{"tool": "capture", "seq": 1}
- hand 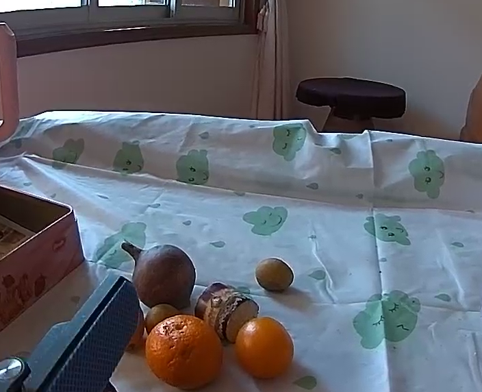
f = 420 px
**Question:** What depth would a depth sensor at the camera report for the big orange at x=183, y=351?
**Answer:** 0.224 meters

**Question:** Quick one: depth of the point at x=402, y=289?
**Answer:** 0.310 meters

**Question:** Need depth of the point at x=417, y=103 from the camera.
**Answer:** 2.337 meters

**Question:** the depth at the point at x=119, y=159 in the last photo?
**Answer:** 0.543 meters

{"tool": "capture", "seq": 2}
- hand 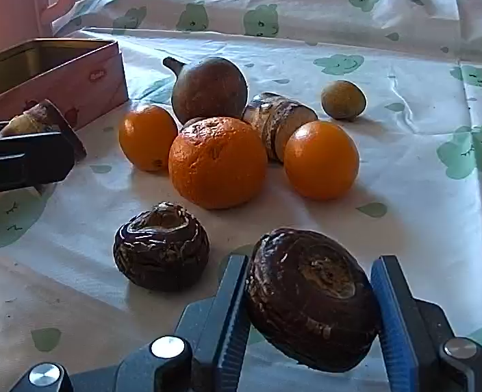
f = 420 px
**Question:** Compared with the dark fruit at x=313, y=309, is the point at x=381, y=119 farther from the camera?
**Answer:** Yes

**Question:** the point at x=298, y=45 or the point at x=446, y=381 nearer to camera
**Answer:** The point at x=446, y=381

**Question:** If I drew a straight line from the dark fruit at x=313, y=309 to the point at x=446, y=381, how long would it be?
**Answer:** 0.036 meters

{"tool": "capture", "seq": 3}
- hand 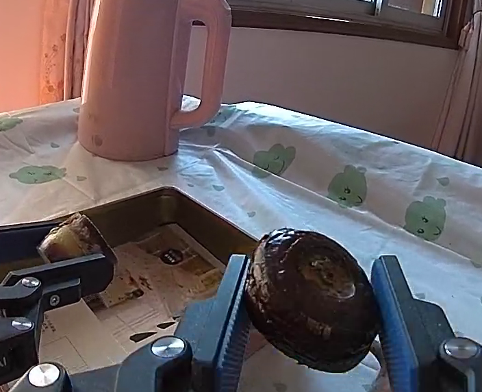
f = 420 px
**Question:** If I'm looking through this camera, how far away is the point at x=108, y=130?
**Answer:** 0.486 meters

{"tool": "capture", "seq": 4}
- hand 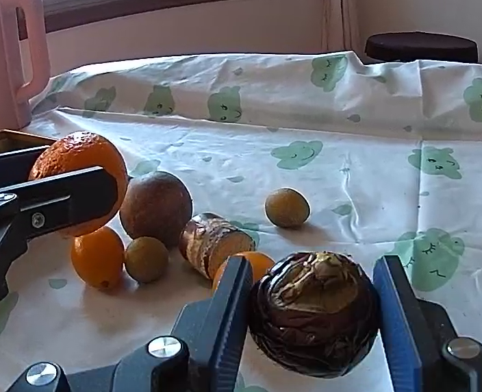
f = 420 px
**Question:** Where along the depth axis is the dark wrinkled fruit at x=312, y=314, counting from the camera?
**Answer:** 0.102 meters

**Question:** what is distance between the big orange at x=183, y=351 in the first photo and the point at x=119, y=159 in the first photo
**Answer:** 0.369 meters

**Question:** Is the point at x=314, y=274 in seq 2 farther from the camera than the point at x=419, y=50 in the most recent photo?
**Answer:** No

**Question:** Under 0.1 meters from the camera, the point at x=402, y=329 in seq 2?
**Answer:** Yes

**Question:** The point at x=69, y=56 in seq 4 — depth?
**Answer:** 1.295 meters

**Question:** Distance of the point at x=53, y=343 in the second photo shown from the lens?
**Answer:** 0.136 meters

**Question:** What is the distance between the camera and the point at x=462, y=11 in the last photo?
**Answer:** 1.991 meters

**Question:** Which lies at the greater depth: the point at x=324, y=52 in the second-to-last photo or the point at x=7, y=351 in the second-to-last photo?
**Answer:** The point at x=324, y=52 in the second-to-last photo

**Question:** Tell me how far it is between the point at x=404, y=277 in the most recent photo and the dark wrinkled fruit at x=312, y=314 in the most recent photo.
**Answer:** 0.026 meters

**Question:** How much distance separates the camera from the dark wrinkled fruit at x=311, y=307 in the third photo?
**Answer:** 0.095 meters

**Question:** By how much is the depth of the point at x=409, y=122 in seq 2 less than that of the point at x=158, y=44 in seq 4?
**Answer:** 1.295 meters

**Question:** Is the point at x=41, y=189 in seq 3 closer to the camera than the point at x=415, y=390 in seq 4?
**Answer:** No

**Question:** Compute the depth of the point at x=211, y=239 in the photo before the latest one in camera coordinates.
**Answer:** 0.338 meters

